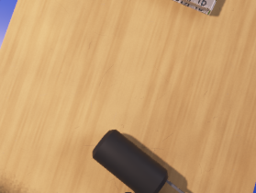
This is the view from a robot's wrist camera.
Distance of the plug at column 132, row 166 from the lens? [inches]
7.0 in
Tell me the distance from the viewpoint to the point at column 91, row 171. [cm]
20.4 cm
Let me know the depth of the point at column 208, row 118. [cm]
20.5 cm
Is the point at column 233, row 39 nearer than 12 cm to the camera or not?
No
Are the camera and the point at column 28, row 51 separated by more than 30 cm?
No
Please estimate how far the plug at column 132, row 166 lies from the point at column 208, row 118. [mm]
66 mm
